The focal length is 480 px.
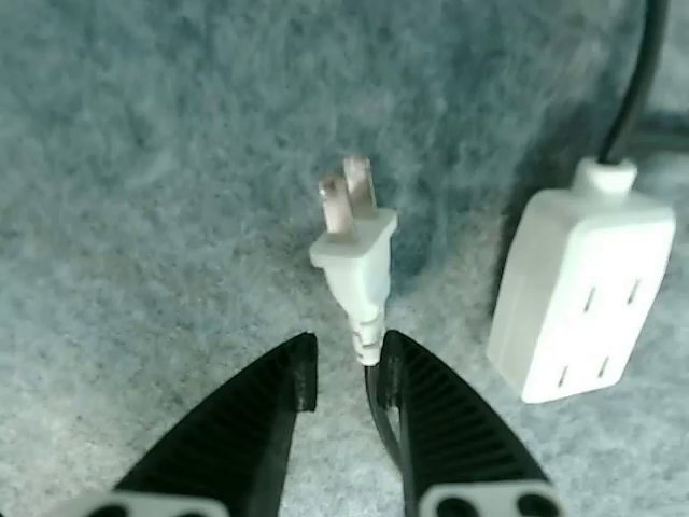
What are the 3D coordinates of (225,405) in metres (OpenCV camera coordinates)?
(-0.026, 0.029, 0.098)

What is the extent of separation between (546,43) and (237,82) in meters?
0.066

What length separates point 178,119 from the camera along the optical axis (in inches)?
4.37

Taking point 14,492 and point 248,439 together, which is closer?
point 248,439

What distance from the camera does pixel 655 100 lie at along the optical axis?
0.347ft

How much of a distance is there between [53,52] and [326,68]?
5.9 cm

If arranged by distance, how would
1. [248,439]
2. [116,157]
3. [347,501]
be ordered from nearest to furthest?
1. [248,439]
2. [116,157]
3. [347,501]

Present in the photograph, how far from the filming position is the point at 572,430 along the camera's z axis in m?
0.151

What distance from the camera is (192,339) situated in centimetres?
13.9

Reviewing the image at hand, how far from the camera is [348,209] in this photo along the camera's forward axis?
0.348 feet

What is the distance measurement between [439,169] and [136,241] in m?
0.079

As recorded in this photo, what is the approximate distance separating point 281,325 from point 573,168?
8.5 cm

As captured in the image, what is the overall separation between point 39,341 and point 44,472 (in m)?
0.056

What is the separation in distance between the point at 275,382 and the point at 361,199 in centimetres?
4.6

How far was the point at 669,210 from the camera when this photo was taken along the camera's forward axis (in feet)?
0.332

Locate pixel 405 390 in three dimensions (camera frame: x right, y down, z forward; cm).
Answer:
(1.1, 2.9, 10.6)

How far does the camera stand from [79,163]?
4.56 inches

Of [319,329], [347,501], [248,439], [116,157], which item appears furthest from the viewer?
[347,501]

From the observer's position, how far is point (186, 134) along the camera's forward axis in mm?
113

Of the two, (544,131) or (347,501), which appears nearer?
(544,131)

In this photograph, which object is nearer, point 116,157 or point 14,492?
point 116,157

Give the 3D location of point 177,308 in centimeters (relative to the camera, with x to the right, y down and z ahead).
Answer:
(-4.9, 1.4, 13.4)

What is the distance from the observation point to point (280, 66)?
0.105 m
